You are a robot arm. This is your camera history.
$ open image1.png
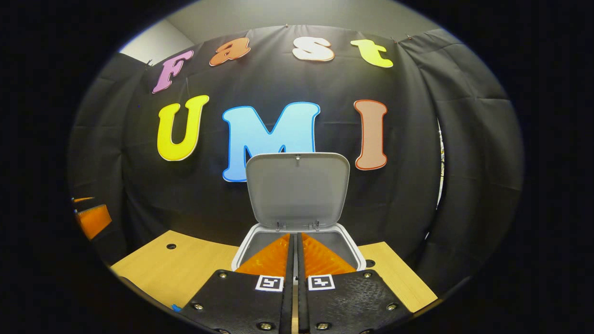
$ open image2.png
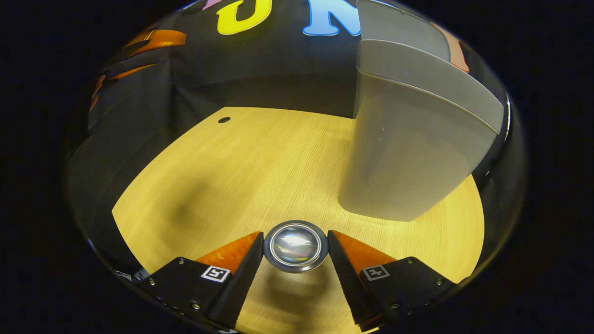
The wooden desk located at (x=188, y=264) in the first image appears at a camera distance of 0.35m.
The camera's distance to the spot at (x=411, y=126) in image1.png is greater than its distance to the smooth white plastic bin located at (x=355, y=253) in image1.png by 0.29m.
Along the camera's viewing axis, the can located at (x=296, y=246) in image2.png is 0.11m out.
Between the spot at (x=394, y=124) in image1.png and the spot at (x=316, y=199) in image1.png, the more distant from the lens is the spot at (x=394, y=124) in image1.png.
